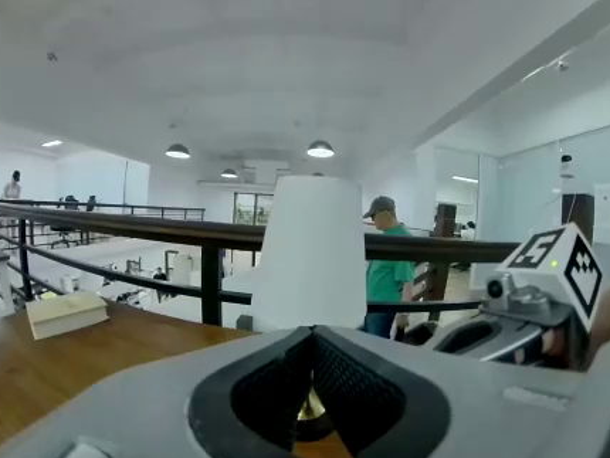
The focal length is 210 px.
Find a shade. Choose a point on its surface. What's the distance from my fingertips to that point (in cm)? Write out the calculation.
Where the fingertips would meet: at (331, 320), depth ≈ 11.0 cm
Shade: at (311, 274), depth ≈ 23.7 cm
Ahead = object depth - fingertip depth = 23.7 - 11.0 = 12.7 cm
Right of the fingertips ≈ -1.4 cm
Down from the fingertips ≈ 0.5 cm
Straight-line distance = √(ahead² + right² + down²) = √(12.7² + (-1.4)² + 0.5²) = 12.8 cm
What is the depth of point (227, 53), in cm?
274.7
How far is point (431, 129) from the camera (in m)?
2.229
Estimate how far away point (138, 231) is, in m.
0.619
